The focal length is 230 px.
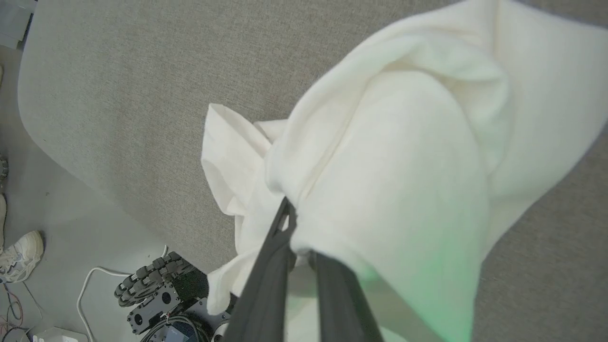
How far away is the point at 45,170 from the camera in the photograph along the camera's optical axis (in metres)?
1.030

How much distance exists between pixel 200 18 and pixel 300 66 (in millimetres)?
117

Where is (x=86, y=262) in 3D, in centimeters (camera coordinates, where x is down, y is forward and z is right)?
(28.8, 88.9, -86.3)

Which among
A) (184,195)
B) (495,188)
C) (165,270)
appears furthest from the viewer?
(165,270)

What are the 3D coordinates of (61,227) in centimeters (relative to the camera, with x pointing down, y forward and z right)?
(16.3, 96.0, -104.3)

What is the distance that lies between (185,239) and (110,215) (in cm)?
84.9

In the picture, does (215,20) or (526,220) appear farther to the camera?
(215,20)

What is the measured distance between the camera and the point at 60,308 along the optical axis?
950 mm

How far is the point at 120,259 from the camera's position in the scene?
2.685ft

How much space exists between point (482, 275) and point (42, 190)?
1612mm

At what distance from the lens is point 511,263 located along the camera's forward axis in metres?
0.138

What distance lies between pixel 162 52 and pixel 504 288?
34.4 centimetres

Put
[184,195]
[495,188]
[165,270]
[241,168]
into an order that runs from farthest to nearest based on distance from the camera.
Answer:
1. [165,270]
2. [184,195]
3. [241,168]
4. [495,188]

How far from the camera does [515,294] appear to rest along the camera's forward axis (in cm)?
13.8

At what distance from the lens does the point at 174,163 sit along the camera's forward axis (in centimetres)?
23.4

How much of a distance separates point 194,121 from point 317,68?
125mm

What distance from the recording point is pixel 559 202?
12.7 centimetres

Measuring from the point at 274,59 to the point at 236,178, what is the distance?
103 mm

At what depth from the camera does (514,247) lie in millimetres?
136

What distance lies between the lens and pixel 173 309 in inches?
19.65

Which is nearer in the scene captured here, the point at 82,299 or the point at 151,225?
the point at 151,225

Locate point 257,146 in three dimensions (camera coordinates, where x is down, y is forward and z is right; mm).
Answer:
(-34, 183, -37)
